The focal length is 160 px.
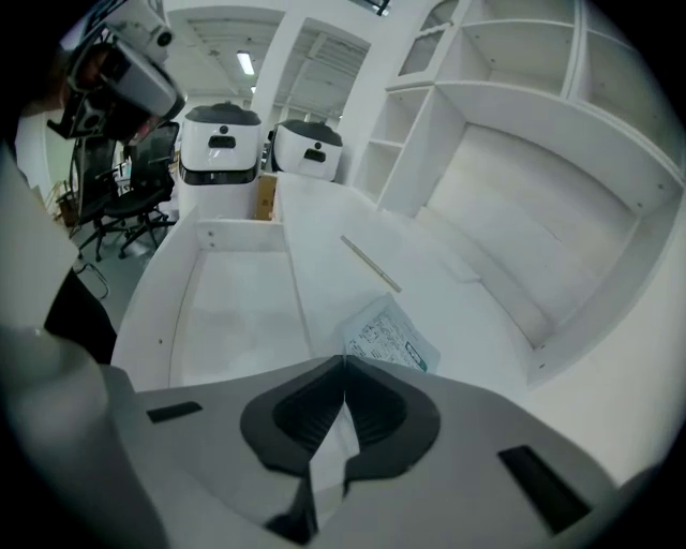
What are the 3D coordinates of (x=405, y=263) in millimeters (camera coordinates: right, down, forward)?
(133, -27, 338)

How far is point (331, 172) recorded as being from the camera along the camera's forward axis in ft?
4.01

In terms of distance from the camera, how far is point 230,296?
286 mm

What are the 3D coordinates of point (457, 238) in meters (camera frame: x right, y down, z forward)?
(0.428, -0.141, 0.535)

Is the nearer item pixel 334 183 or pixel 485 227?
pixel 485 227

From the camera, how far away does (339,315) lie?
185 millimetres

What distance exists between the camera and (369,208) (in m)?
0.57

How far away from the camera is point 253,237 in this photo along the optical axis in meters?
0.38

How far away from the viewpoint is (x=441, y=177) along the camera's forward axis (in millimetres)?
581

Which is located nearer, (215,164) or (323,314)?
(323,314)

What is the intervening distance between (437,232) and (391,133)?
530 mm

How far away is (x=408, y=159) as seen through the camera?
1.597 feet

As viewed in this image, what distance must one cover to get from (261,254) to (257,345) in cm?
24.4

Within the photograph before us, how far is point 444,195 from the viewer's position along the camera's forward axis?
583 millimetres

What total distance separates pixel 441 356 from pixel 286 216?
0.37m

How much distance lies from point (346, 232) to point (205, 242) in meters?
0.35

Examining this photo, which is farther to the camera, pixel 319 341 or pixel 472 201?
pixel 472 201

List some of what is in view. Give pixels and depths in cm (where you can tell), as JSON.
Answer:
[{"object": "flat printed makeup packet", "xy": [391, 340], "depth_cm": 18.1}, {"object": "white drawer", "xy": [162, 312]}, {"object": "thin stick", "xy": [371, 264], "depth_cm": 28.5}]
